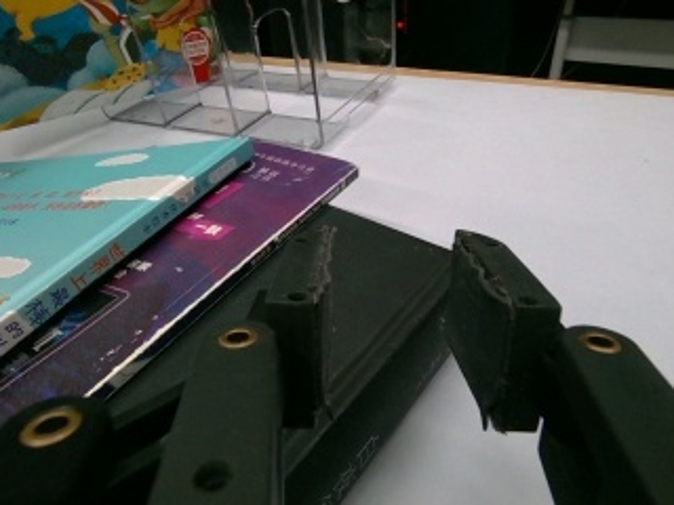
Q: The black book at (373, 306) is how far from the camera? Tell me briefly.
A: 16.6 centimetres.
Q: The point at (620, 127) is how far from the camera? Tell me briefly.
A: 33.3 centimetres.
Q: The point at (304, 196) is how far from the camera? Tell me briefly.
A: 21.3 centimetres.
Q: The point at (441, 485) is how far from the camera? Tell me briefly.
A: 15.1 centimetres.
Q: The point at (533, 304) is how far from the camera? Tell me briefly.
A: 7.4 centimetres.
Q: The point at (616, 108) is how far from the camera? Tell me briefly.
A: 35.8 centimetres.
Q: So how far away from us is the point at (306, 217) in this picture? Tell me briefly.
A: Close to 20.8 centimetres.
